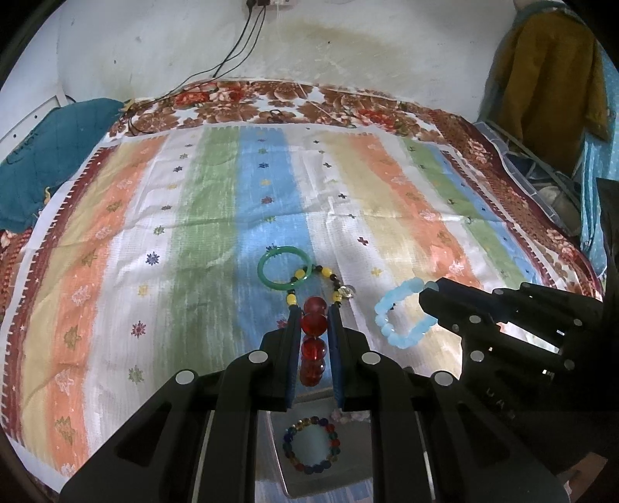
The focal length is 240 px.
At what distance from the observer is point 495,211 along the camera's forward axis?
57.6cm

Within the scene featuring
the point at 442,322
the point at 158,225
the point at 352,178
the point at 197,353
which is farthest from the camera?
the point at 352,178

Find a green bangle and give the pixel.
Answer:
(285, 267)

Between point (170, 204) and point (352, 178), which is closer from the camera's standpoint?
point (170, 204)

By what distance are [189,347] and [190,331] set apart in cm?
2.0

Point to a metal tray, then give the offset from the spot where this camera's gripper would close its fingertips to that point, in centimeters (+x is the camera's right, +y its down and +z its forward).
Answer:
(279, 457), offset (-3.4, 16.6, 4.1)

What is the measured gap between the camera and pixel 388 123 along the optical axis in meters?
0.747

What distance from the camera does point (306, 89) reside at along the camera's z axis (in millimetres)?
733

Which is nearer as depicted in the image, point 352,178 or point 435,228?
point 435,228

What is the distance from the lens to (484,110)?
867 mm

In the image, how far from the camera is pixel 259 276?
31.2 cm

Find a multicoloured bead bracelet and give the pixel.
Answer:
(312, 445)

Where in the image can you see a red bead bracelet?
[313, 341]

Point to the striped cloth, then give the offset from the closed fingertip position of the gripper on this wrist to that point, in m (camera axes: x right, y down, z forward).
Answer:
(194, 240), offset (-0.182, -0.058, 0.198)

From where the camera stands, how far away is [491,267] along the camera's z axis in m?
0.403

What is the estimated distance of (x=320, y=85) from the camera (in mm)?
774

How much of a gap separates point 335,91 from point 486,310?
93.0cm

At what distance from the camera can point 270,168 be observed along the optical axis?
46.9 centimetres

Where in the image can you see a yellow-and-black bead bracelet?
[329, 288]

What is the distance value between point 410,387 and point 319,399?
7.65 inches

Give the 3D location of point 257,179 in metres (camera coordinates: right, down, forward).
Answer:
(-0.110, -0.149, 0.442)

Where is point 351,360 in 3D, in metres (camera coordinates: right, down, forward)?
(0.013, 0.037, 0.077)

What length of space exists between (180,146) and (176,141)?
0.130ft
